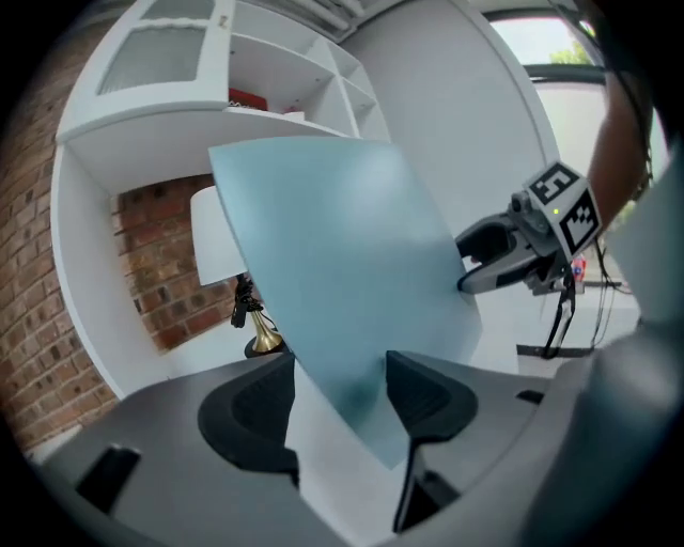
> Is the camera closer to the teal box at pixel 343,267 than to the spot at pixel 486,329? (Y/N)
Y
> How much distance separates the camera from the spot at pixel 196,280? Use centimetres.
It's roughly 39.2 cm from the lens.
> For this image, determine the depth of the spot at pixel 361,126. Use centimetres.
Roughly 64.7 cm from the viewpoint.
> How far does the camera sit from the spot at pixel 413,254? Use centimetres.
Somewhere near 13.6 cm.
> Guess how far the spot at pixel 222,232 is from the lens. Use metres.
0.244 m from the camera.
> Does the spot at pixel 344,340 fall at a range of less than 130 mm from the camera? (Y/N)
Y
